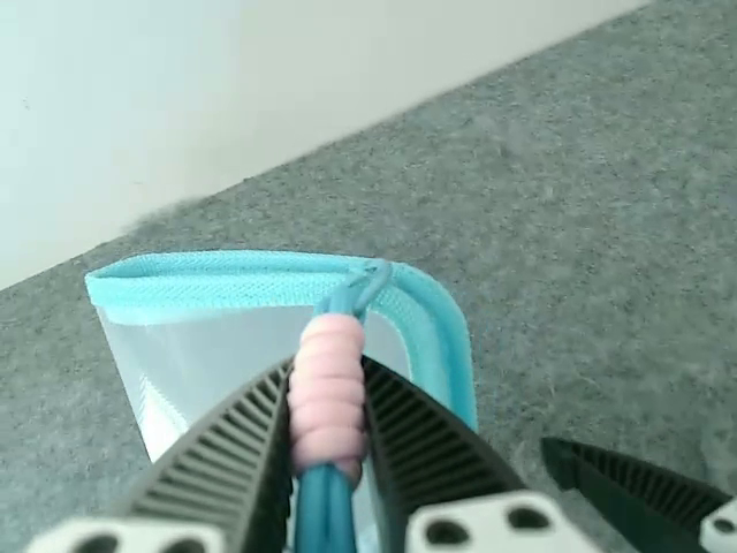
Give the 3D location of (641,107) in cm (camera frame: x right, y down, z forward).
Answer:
(20.1, -12.7, 38.3)

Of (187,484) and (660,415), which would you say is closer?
(187,484)

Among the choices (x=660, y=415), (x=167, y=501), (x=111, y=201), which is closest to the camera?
(x=167, y=501)

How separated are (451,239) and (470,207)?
28 mm

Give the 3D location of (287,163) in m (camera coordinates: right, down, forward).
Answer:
(-0.063, -0.091, 0.402)

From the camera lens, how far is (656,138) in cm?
37.0

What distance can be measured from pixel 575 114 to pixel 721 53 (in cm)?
12.8

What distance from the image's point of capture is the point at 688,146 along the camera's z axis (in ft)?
1.193

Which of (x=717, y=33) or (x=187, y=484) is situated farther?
(x=717, y=33)

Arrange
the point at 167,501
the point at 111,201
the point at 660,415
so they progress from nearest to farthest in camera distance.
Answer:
1. the point at 167,501
2. the point at 660,415
3. the point at 111,201

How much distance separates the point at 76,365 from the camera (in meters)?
0.357

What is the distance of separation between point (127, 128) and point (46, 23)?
0.082m

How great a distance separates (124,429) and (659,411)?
32.4 centimetres

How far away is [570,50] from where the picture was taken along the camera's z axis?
0.419 m

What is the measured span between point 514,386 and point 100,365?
10.75 inches

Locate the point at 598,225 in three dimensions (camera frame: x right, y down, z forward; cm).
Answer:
(15.2, -3.6, 34.5)

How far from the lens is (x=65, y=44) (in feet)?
0.977

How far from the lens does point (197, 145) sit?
1.278 ft

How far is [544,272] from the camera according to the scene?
13.17 inches

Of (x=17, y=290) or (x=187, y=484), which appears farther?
(x=17, y=290)

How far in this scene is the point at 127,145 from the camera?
0.366 m

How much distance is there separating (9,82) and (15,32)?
32mm

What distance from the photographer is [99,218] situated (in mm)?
397
